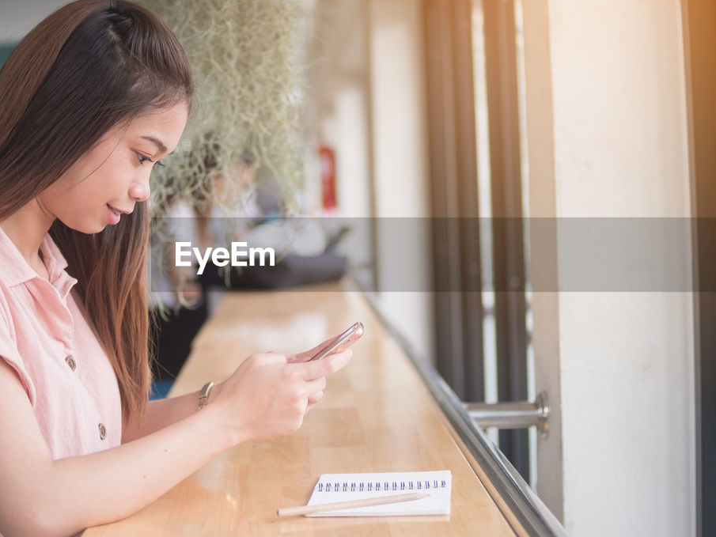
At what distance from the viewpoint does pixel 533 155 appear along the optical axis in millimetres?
1634

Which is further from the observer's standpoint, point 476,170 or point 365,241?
point 365,241

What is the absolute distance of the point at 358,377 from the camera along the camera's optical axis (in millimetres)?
1777

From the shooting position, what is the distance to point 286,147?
1931mm

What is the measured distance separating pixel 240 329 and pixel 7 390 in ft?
5.01

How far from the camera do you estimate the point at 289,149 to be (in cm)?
194

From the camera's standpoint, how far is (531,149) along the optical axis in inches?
64.9

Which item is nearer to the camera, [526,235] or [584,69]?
[584,69]

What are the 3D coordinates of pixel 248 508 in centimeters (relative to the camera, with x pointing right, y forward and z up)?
(-14, 104, -31)

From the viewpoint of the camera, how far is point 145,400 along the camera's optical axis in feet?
4.27

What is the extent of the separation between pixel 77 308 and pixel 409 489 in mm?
576

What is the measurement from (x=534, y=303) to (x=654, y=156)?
1.23ft

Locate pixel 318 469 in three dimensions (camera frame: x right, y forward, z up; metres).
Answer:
(-0.06, 1.20, -0.30)

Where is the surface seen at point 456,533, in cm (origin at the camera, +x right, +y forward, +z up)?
(11, 94, -30)

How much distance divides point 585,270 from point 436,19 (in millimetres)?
2342

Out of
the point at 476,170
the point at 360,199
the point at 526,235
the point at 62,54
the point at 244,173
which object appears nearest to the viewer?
the point at 62,54

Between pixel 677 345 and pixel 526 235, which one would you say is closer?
pixel 677 345

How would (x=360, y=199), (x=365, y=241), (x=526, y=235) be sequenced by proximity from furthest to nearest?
(x=360, y=199) > (x=365, y=241) > (x=526, y=235)

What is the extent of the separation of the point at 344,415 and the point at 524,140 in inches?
48.2

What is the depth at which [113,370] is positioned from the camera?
1244mm

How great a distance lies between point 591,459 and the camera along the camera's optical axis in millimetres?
1577

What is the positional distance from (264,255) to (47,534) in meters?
1.26

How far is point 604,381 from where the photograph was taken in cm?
157
